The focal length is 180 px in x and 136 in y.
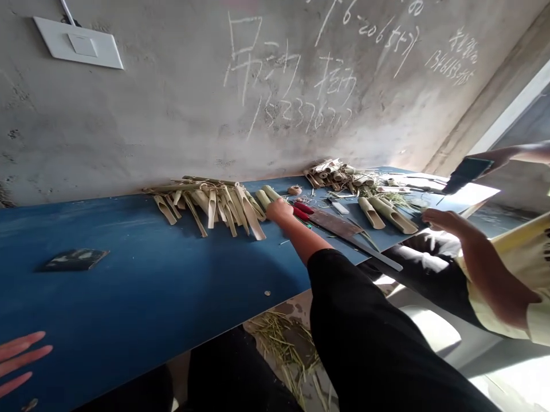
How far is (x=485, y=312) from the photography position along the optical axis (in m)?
0.628

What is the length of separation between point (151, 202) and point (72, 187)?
0.782 feet

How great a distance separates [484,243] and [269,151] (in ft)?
2.549

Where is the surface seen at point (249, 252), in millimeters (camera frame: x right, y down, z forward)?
(-54, 131, 379)

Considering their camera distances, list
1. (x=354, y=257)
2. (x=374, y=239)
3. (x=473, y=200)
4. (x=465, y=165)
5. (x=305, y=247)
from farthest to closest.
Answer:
(x=473, y=200), (x=465, y=165), (x=374, y=239), (x=354, y=257), (x=305, y=247)

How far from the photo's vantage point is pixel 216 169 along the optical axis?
715 millimetres

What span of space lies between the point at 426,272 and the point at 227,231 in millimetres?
784

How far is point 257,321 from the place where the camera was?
0.914 meters

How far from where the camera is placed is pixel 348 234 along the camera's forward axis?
0.482 m

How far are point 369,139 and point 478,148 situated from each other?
107.5cm

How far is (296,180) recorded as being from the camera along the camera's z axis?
0.885 meters

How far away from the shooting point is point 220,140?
0.651 metres

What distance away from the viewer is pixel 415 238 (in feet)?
3.403

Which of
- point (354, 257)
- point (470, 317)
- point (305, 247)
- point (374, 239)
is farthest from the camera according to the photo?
point (470, 317)

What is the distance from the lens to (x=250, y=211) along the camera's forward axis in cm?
48.4

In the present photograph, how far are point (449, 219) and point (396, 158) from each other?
1.183m

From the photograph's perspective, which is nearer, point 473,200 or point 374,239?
point 374,239

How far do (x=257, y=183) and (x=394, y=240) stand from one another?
57.0 cm

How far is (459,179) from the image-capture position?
0.564 meters

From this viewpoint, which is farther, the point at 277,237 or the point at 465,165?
the point at 465,165

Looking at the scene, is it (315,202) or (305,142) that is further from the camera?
(305,142)

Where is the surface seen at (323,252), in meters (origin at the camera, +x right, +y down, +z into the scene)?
(0.075, 0.097, 0.284)

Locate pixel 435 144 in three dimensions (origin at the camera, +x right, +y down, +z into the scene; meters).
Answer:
(1.396, -0.707, 1.604)
